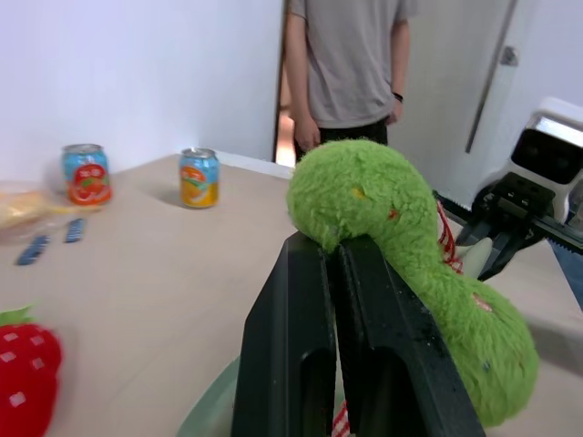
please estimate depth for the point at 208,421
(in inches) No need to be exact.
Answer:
Roughly 10 in.
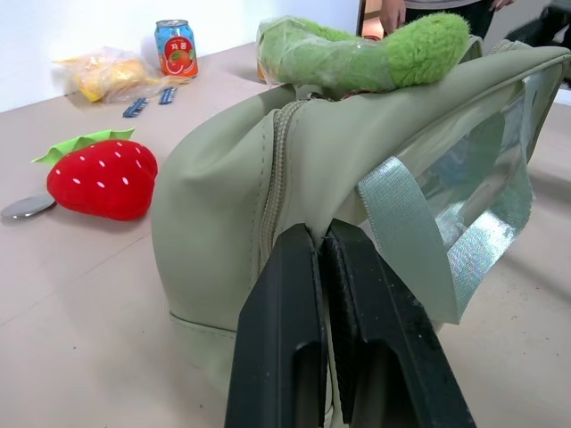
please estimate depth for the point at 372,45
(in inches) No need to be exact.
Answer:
Roughly 5 in.
